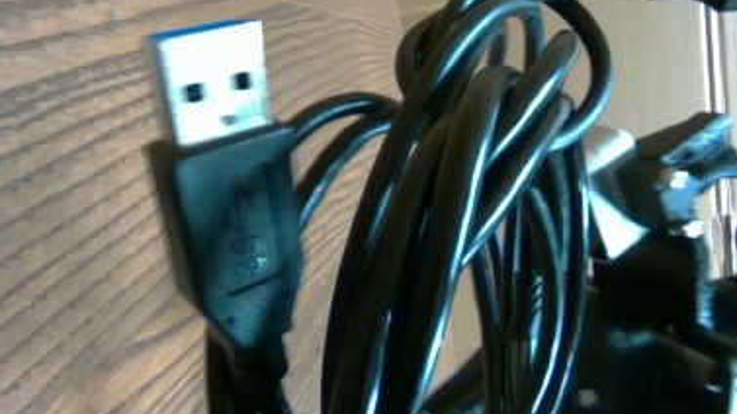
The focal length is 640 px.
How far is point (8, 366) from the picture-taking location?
147mm

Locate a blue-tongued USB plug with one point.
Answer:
(214, 84)

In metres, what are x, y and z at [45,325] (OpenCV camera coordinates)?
(-0.083, 0.030, 0.160)

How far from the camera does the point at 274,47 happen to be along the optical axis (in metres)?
0.37

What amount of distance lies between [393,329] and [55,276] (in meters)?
0.12

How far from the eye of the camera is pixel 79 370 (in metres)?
0.17

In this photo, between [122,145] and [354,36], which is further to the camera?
[354,36]

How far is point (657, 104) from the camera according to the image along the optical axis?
92.6 centimetres

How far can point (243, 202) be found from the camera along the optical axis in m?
0.09

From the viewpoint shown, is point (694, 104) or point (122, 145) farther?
point (694, 104)

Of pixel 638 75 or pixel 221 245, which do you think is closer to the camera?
pixel 221 245

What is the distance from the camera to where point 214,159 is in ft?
0.29

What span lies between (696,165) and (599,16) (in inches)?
31.09

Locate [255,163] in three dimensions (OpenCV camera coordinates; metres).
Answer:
(-0.016, -0.006, 0.092)

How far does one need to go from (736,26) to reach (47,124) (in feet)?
3.14

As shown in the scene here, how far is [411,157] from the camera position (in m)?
0.09

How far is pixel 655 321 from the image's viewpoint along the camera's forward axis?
0.21 meters

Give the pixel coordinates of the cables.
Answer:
(468, 250)

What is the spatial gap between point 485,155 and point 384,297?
2.4 cm
